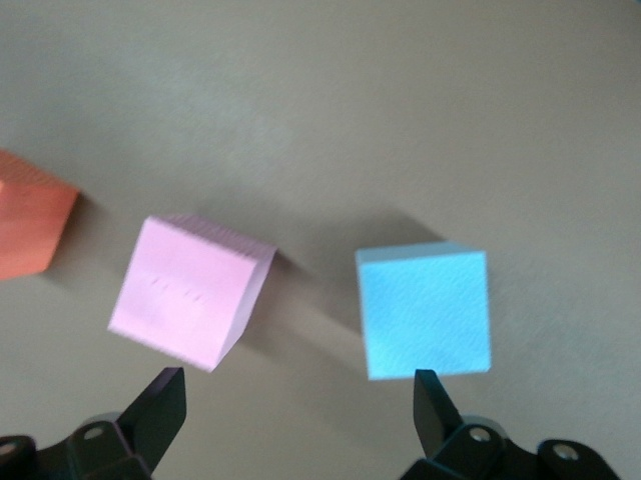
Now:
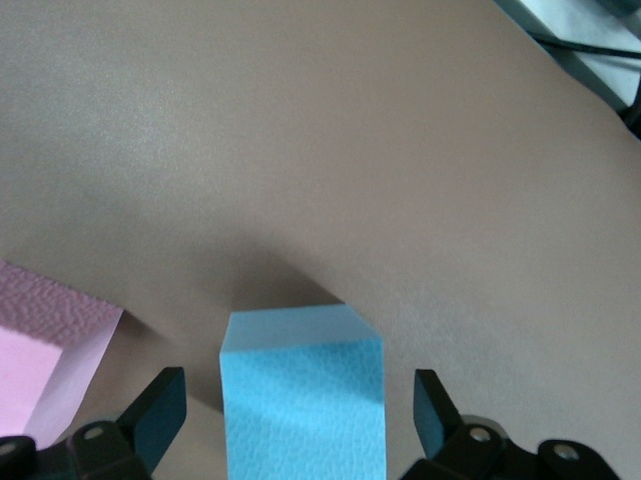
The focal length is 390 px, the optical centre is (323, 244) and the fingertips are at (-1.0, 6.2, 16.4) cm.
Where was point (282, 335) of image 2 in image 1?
[402, 257]
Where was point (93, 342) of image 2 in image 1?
[264, 266]
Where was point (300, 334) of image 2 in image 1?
[416, 256]
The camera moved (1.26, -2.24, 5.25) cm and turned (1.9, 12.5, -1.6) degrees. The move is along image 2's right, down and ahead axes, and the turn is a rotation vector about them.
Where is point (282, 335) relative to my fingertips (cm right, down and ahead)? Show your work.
Match in image 1: (402, 257)
Lens distortion: small
Without the rotation = (402, 257) rotated by (-1.9, -12.5, 1.6) degrees = (315, 271)
Shift in y = 271 - 335 = -64 px
Pixels from centre = 271 - 244 = 27 px
Depth = (focal length * move down - pixels from centre * move ahead) / shift = (390 * (-2.24) - 27 * 5.25) / (-64) = (-873.6 - 141.75) / (-64) = -1015.35 / (-64) = 15.9 cm
Right of the camera = (x - centre x) * depth / focal length = (282 - 323) * 15.9 / 390 = -1.7 cm
Down from the camera = (y - centre y) * depth / focal length = (335 - 244) * 15.9 / 390 = 3.7 cm
From the fingertips = (right, down, depth) - fingertips = (-1.7, 3.7, 15.9) - (-1.0, 6.2, 16.4) = (-0.7, -2.5, -0.5) cm
Between the fingers? no
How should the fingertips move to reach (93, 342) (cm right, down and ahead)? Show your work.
Match in image 1: (264, 266)
Lens distortion: small
Without the rotation = (264, 266) rotated by (-1.9, -12.5, 1.6) degrees = (171, 278)
Shift in x = 171 - 93 = 78 px
Pixels from centre = 171 - 323 = -152 px
Depth = (focal length * move right - pixels from centre * move ahead) / shift = (390 * 1.26 - (-152) * 5.25) / 78 = (491.4 - (-798)) / 78 = 1289.4 / 78 = 16.5 cm
Right of the camera ≈ -9.9 cm
Down from the camera ≈ 4.2 cm
From the fingertips = (right, down, depth) - fingertips = (-9.9, 4.2, 16.5) - (-1.0, 6.2, 16.4) = (-8.9, -2.0, 0.1) cm
Between the fingers? no
